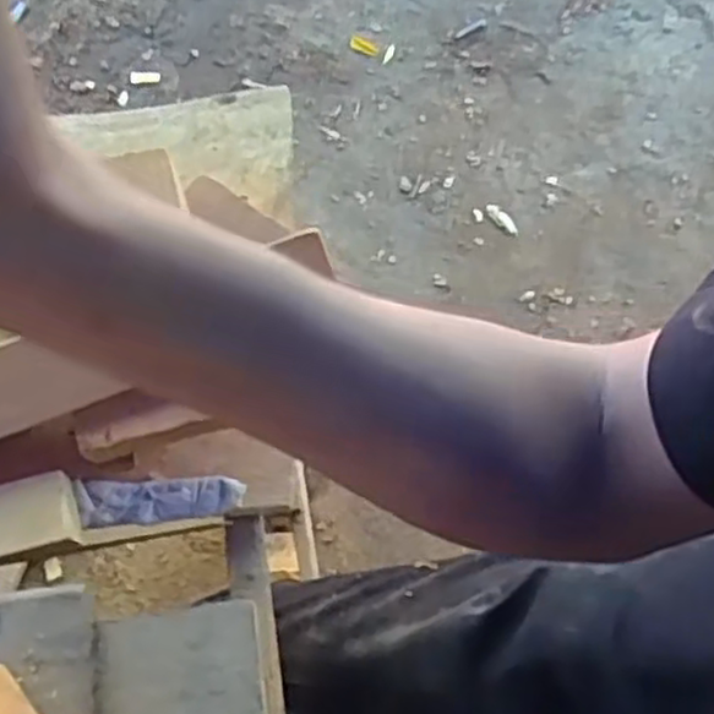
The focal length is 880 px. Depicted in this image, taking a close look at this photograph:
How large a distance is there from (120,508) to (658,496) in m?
0.292

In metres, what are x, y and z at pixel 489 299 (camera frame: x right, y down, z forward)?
(0.188, -0.085, 1.287)

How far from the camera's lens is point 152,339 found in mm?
239

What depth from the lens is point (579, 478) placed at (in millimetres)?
332

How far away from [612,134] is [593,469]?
3.839 ft

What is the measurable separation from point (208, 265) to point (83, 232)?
4.1cm

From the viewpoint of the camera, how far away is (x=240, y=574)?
511 mm

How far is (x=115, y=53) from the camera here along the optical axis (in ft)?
4.731

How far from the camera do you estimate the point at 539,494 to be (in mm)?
323

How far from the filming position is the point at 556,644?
1.600 ft

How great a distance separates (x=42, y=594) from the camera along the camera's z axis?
1.423 feet

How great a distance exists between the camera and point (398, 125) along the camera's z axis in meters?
1.402

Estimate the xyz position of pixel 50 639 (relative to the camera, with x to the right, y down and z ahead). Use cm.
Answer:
(-15.0, 13.7, 42.4)

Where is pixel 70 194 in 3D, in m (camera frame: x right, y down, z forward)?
(-0.068, -0.038, 0.202)

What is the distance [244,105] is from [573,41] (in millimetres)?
1020

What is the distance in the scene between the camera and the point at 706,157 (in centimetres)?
137.4
